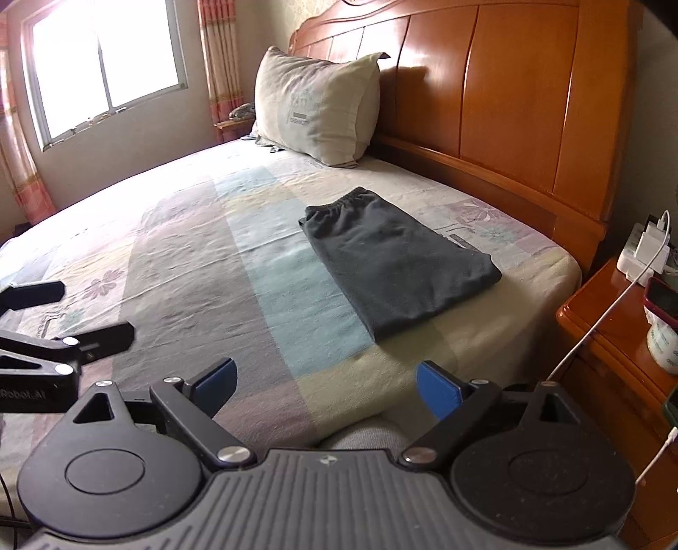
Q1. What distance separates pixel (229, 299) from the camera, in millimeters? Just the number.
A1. 427

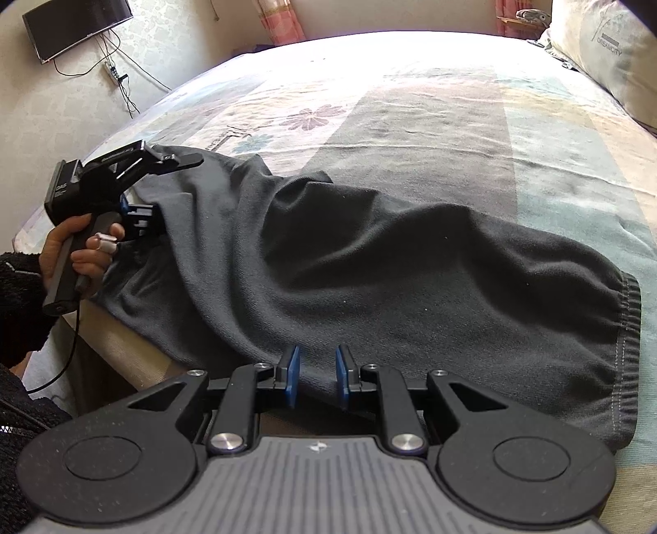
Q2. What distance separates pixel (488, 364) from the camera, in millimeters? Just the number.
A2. 157

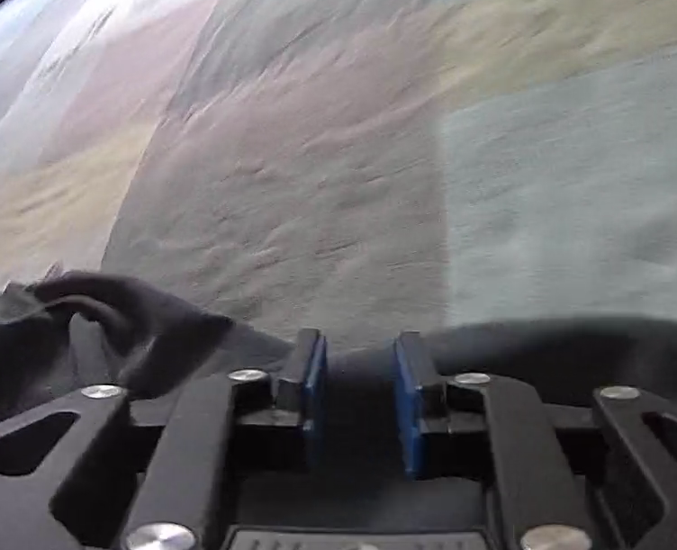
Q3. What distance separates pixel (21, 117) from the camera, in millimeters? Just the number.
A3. 723

